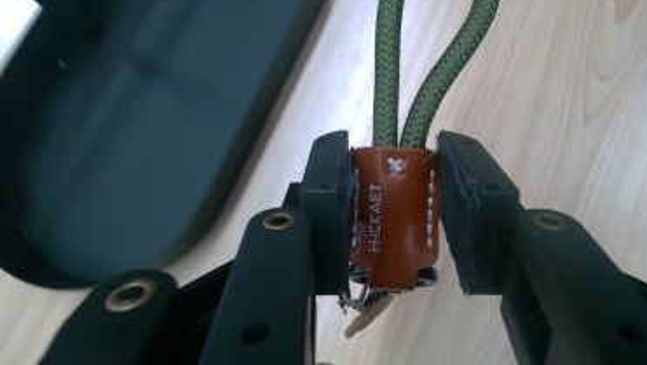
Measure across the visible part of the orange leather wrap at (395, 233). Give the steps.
Actual span ≈ 3.4 cm
Endpoints: (395, 149), (395, 290)
Apparent span = 290 - 149 = 141 px
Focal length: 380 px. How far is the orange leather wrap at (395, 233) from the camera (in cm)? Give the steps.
Depth = focal length · actual span / apparent span = 380 · 3.4 / 141 = 9.2 cm
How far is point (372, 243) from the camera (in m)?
0.092
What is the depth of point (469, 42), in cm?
9.8
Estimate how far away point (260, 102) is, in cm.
22.4
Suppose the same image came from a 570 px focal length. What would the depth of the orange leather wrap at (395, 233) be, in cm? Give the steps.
Depth = focal length · actual span / apparent span = 570 · 3.4 / 141 = 13.7 cm
